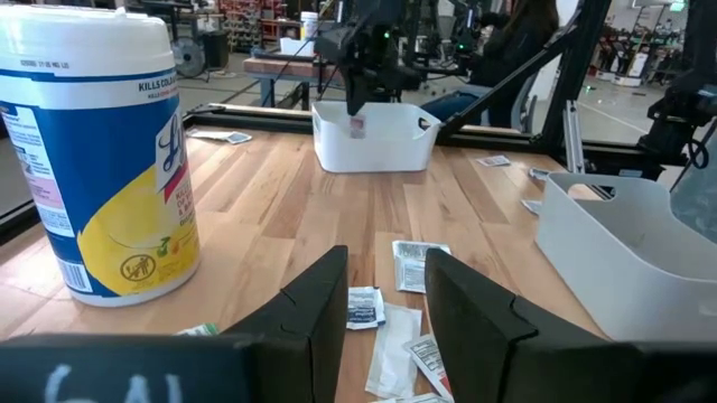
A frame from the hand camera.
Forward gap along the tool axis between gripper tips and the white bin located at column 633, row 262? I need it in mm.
144 mm
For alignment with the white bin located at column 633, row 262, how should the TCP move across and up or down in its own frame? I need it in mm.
194 mm to the right and 78 mm down
